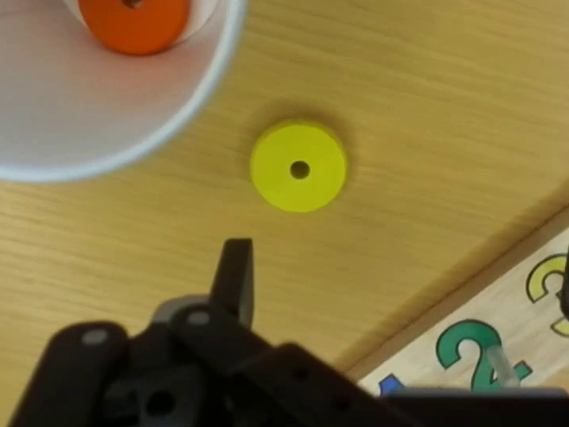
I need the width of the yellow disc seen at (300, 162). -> about 3.6 cm
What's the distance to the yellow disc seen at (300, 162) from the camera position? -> about 22.4 cm
